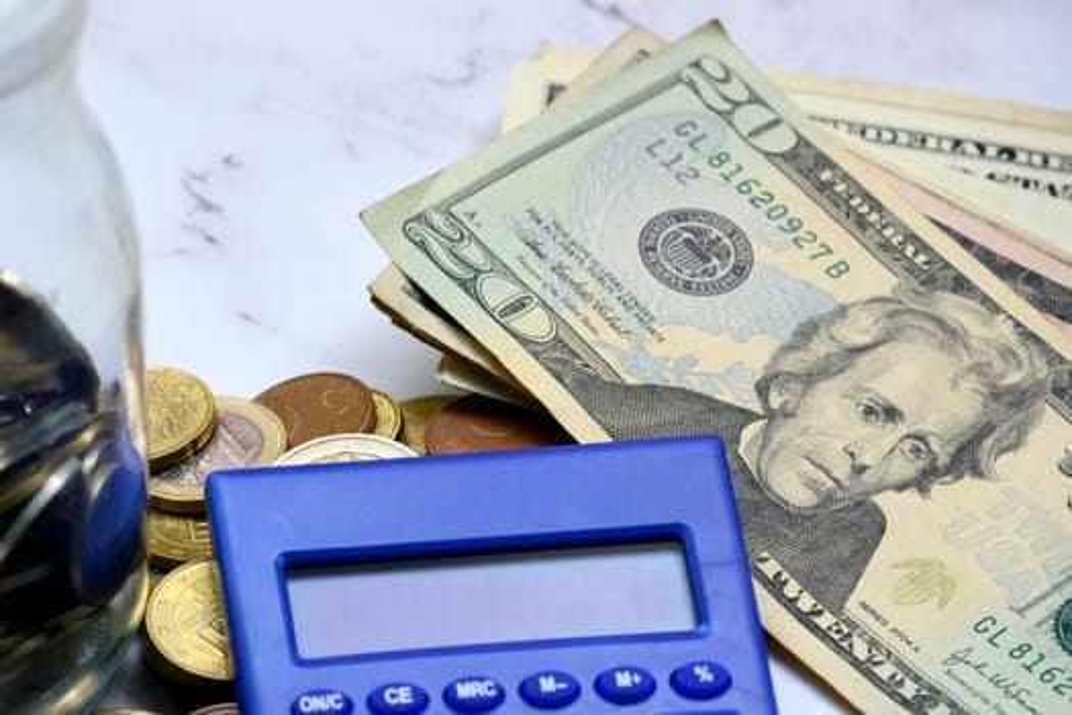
Could you tell me how long the calculator display screen is in the real world? Report lengths in centimeters. Leave out the unit. 5.6
In this picture, how far from the camera is the calculator display screen? Report lengths in centimeters. Leave out the unit. 43.9
What distance separates the silver coin at <346, 450> from the camera? Report lengths in centimeters. Leave out the unit. 46.9
